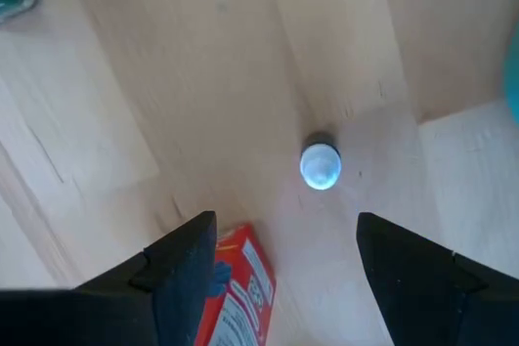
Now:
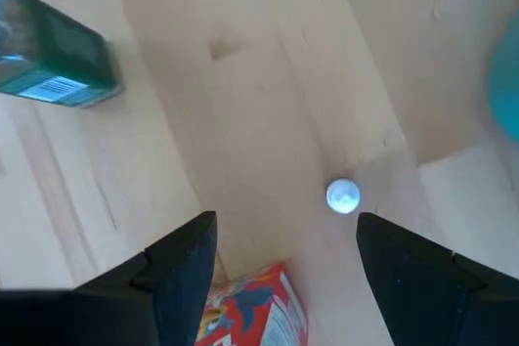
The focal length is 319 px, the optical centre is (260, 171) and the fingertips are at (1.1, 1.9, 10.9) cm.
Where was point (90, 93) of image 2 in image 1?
out of view
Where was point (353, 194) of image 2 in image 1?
[332, 168]
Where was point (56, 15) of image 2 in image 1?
out of view
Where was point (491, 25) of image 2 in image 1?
out of view
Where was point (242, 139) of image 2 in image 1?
[201, 77]
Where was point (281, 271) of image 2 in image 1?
[246, 238]
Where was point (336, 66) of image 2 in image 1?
out of view
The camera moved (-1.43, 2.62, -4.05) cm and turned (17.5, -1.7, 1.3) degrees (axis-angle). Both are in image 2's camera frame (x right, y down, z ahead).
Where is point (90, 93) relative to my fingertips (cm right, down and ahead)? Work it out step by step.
In image 1: out of view, so can't triangulate
Depth by eye ~ 20.8 cm
Right of the camera ~ -11.2 cm
Down from the camera ~ -5.2 cm
Offset = (right, down, depth) - fingertips = (-11.2, -5.2, 20.8) - (1.1, 1.9, 10.9) = (-12.3, -7.1, 9.9) cm
Between the fingers? no
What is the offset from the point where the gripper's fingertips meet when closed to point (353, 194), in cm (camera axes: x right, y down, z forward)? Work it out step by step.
In image 1: (332, 168)
Lens distortion: small
Corrected for the turn = (332, 168) rotated by (-17.5, 1.7, -1.3) degrees = (347, 267)
Shift in y = 267 - 194 = 73 px
Pixels from centre = 267 - 171 = 96 px
Depth = (focal length * move down - pixels from centre * move ahead) / shift = (319 * 2.62 - 96 * (-4.05)) / 73 = (835.78 - (-388.8)) / 73 = 1224.58 / 73 = 16.8 cm
Right of the camera = (x - centre x) * depth / focal length = (353 - 260) * 16.8 / 319 = 4.9 cm
Down from the camera = (y - centre y) * depth / focal length = (194 - 171) * 16.8 / 319 = 1.2 cm
Offset = (right, down, depth) - fingertips = (4.9, 1.2, 16.8) - (1.1, 1.9, 10.9) = (3.8, -0.7, 5.9) cm
Between the fingers? no
